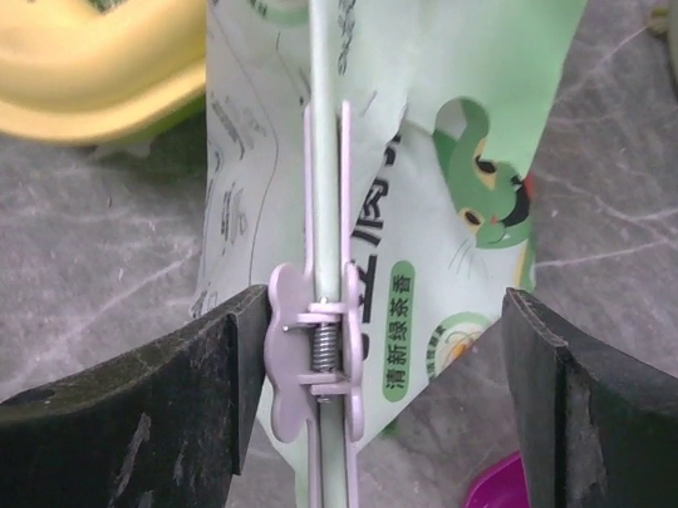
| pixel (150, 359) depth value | 104mm |
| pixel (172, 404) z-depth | 94mm |
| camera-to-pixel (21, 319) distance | 319mm |
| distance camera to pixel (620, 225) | 359mm |
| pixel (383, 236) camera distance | 220mm |
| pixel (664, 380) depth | 80mm |
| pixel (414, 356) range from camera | 222mm |
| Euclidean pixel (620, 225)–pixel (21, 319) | 374mm |
